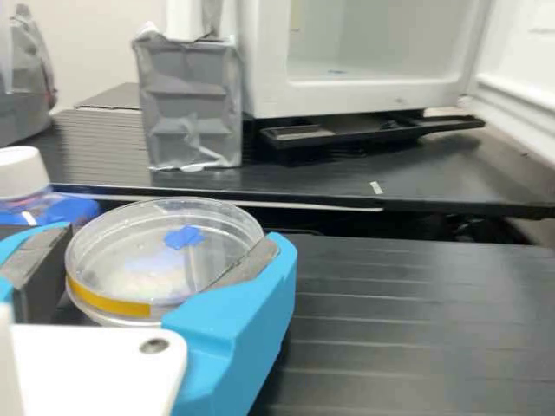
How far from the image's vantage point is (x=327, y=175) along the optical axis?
1.182 ft

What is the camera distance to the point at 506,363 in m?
0.155

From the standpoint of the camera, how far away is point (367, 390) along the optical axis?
0.461ft

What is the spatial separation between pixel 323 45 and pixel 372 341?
676 mm

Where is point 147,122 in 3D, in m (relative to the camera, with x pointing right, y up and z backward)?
(-0.119, 0.076, -0.339)

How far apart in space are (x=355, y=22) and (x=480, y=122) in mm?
306

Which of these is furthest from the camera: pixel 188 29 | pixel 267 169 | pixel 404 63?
pixel 404 63

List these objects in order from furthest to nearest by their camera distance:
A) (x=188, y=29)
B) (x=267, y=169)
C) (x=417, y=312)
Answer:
(x=267, y=169) → (x=188, y=29) → (x=417, y=312)

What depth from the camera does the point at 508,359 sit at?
6.20 inches

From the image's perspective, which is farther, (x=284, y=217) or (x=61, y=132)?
(x=61, y=132)

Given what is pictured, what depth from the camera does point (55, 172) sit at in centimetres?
34.1

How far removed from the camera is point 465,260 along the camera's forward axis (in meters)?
0.222

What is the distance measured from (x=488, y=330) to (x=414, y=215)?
0.620 ft

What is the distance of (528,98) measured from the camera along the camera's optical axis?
1.180 feet

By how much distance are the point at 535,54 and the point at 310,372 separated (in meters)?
0.391

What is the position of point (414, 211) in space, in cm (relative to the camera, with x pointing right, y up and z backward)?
(12.3, -0.4, -34.9)

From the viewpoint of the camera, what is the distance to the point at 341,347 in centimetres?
15.9

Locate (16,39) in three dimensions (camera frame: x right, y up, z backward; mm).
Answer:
(-271, 173, -391)

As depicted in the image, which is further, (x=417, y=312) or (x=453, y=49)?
(x=453, y=49)

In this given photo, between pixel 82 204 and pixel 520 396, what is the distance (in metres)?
0.307

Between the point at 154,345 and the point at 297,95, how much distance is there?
1.181 ft

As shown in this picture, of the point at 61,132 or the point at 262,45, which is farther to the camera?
the point at 61,132

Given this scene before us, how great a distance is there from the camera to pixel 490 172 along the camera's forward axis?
1.262 ft
